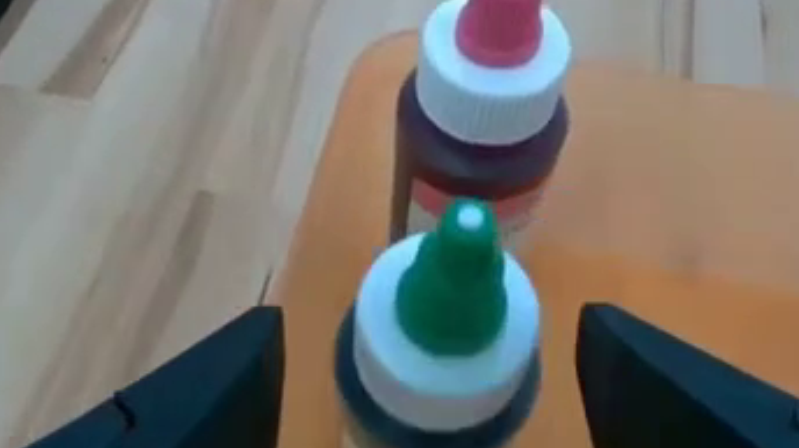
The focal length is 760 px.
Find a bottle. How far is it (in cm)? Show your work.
Location: (484, 112)
Endpoints: (413, 74), (561, 83)
Span in pixels = √((561 − 413)² + (83 − 74)²) = 148 px
True span ≈ 2.7 cm
Depth = focal length × true span ÷ span in pixels = 760 × 2.7 ÷ 148 = 13.9 cm
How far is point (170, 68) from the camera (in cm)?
25.9
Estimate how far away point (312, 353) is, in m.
0.205
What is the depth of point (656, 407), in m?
0.082
